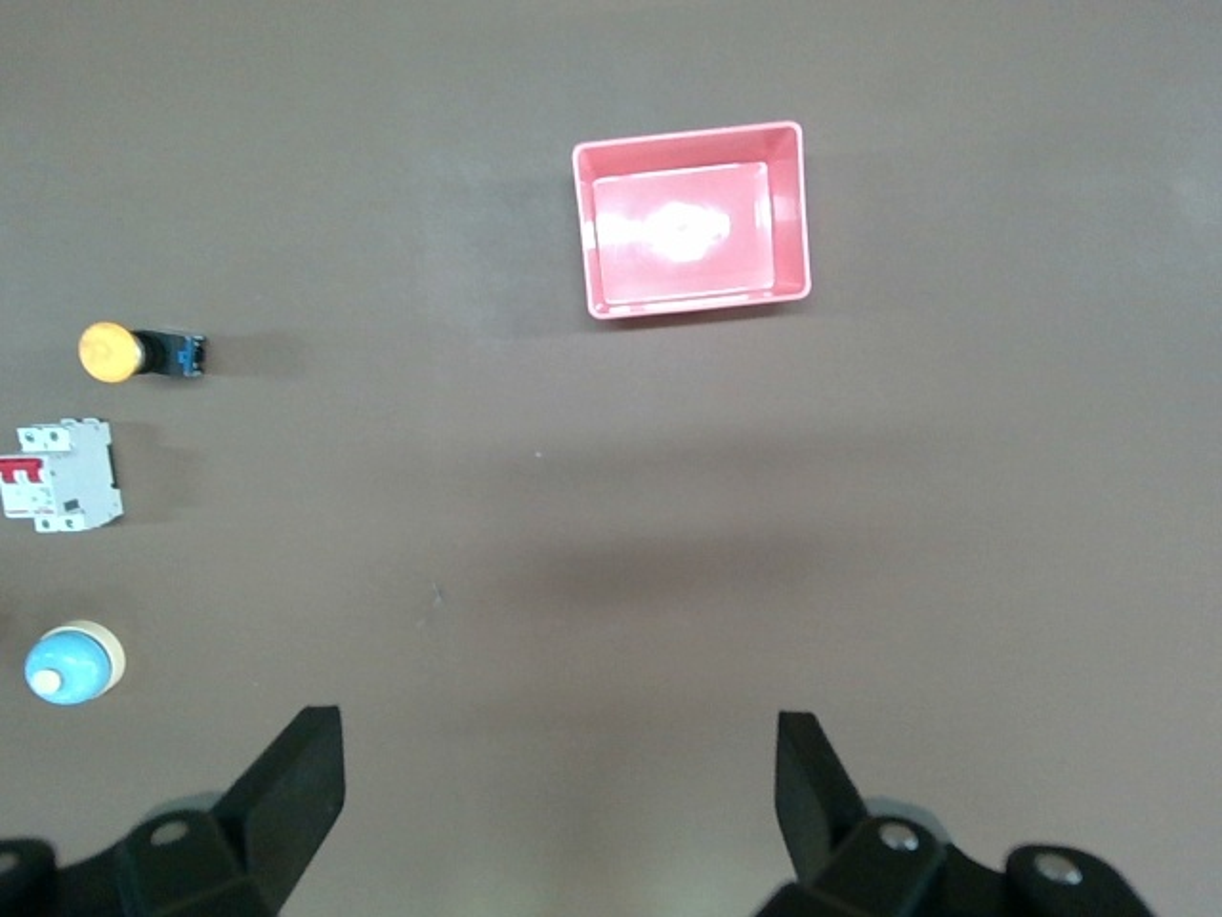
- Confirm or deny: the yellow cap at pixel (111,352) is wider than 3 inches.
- nope
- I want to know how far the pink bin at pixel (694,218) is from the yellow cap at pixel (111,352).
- 16 inches
